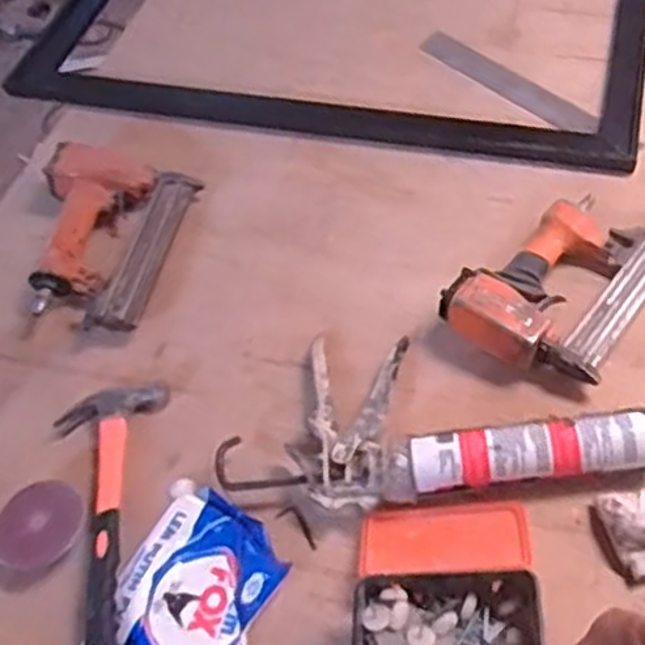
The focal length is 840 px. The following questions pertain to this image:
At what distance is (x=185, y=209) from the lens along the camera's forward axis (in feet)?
3.229

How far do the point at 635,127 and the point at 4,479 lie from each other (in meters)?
0.774

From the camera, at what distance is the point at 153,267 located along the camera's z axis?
93.7 centimetres

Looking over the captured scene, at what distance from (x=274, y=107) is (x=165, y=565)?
23.13 inches

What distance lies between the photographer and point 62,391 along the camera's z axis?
2.933ft

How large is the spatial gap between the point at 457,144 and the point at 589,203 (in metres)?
0.198

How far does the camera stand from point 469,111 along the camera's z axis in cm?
103.4

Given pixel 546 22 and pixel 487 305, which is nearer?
pixel 487 305

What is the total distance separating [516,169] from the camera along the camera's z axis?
965 millimetres

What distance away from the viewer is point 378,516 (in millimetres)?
745

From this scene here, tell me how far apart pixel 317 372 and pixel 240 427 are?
0.089 m

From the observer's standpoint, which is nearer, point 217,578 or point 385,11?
point 217,578

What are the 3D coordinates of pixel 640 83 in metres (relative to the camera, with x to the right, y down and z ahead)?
(0.398, -0.301, 0.998)

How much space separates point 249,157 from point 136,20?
0.314 m

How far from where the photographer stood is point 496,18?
1.119 metres

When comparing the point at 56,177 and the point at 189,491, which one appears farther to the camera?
the point at 56,177

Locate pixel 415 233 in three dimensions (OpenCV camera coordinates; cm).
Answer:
(10.5, -10.1, 94.2)

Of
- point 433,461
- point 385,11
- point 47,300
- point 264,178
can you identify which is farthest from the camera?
point 385,11

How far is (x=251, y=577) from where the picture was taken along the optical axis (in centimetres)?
73.1

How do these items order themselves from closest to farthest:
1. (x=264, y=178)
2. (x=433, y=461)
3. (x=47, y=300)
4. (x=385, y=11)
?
(x=433, y=461) → (x=47, y=300) → (x=264, y=178) → (x=385, y=11)

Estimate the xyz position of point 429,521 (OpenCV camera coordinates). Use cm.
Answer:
(9.5, 17.3, 74.3)

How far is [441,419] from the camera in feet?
2.678

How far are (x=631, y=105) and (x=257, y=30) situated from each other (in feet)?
1.690
